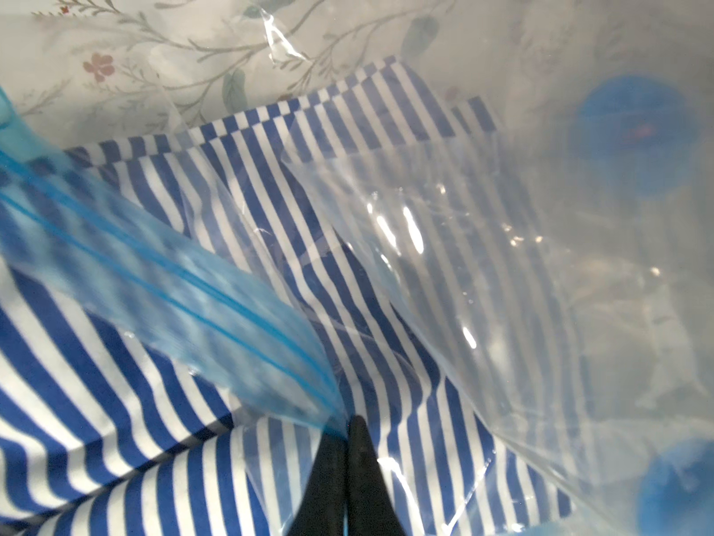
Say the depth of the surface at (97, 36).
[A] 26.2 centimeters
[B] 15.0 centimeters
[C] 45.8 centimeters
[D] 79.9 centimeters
B
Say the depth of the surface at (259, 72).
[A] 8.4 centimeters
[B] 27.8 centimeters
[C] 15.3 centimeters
C
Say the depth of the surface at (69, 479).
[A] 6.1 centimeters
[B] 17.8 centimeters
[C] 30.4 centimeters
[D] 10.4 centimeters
D
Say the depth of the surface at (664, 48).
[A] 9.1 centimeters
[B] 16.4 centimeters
B
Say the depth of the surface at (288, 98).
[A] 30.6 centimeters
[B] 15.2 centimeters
B
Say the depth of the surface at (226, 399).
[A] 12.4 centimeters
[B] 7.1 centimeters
A
